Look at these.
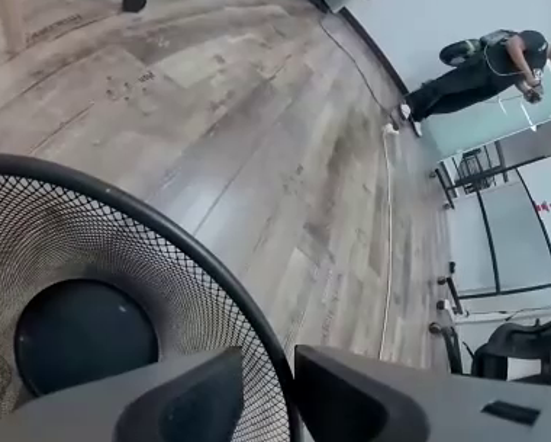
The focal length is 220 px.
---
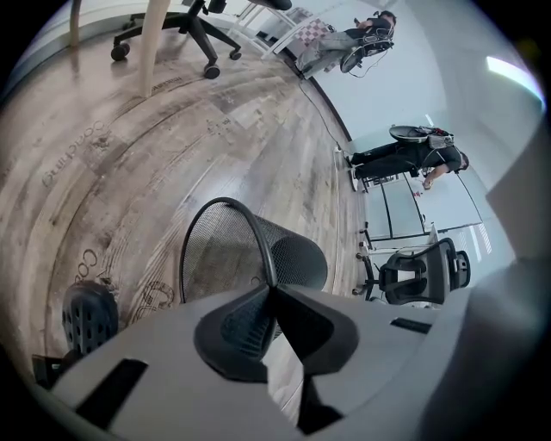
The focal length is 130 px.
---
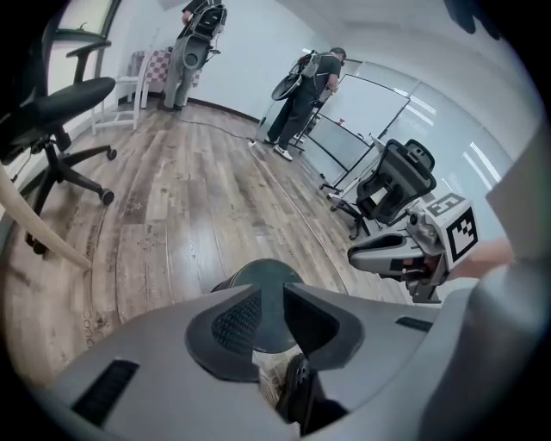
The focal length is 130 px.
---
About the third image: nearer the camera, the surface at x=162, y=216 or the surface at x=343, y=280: The surface at x=162, y=216
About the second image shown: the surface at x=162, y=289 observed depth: 21.2 centimeters
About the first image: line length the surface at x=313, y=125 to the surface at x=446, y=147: 300.1 centimeters
